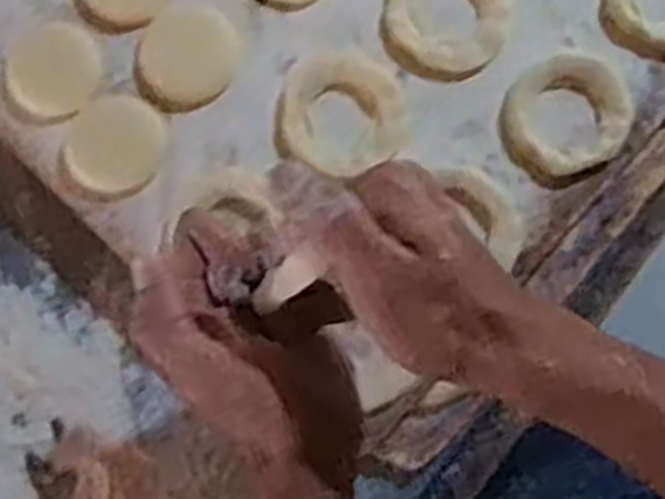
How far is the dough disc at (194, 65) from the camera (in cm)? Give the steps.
Endpoints: (135, 57), (241, 57)
Actual size ≈ 5.7 cm
Size in the image = 241 - 135 = 106 px
Focal length ≈ 1030 px
Depth = focal length · actual size / size in the image = 1030 · 5.7 / 106 = 55.4 cm
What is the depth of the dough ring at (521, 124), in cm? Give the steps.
Endpoints: (499, 118), (634, 118)
Actual size ≈ 7.2 cm
Size in the image = 634 - 499 = 135 px
Depth = focal length · actual size / size in the image = 1030 · 7.2 / 135 = 54.9 cm
